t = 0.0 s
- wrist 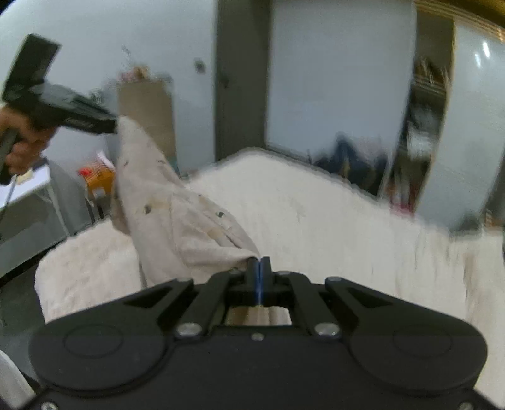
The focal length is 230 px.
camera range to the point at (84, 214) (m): 1.55
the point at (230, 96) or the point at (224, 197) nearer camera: point at (224, 197)
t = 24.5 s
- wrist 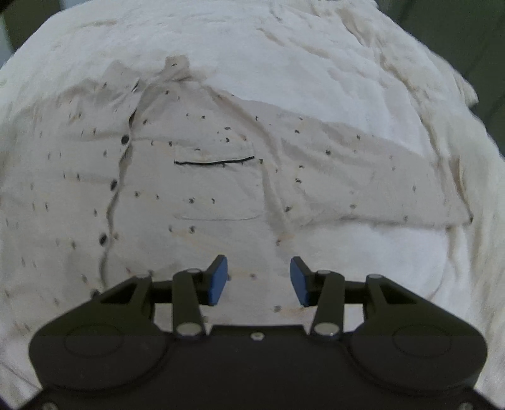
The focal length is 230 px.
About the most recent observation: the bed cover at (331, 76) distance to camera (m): 0.49
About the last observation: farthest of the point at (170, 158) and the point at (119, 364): point at (170, 158)
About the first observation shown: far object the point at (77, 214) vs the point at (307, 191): point at (77, 214)
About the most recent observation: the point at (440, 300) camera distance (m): 0.29
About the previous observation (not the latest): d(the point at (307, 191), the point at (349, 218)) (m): 0.27
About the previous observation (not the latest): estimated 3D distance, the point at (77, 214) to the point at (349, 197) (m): 1.98
